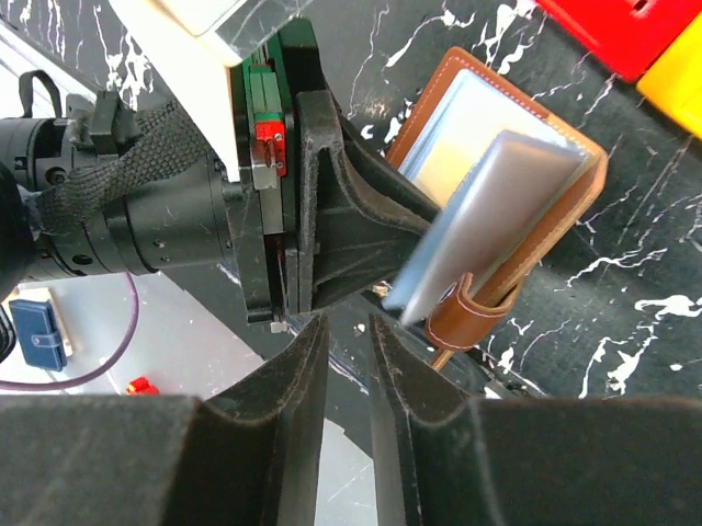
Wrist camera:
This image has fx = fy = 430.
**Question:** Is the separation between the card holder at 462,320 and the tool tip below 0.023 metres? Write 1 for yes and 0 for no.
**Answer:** 0

